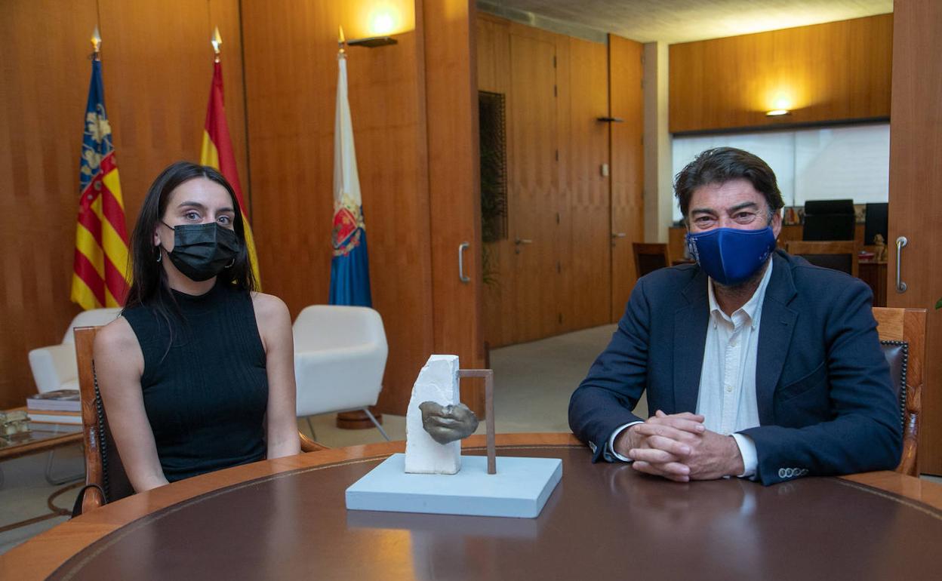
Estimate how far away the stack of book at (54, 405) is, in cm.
320.1
